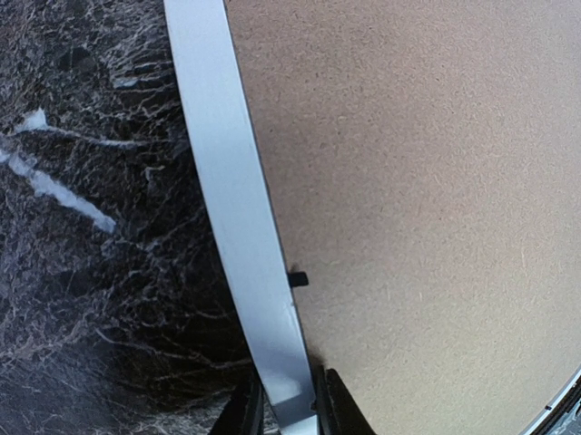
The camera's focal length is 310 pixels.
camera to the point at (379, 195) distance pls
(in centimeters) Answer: about 9.6cm
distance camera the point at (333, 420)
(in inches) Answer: about 2.5in
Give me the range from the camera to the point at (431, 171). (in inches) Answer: about 3.9in
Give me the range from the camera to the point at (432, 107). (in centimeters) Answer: about 9.7cm
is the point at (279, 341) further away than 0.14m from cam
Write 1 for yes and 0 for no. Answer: 0
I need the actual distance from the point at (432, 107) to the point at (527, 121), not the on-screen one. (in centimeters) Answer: about 6.4cm
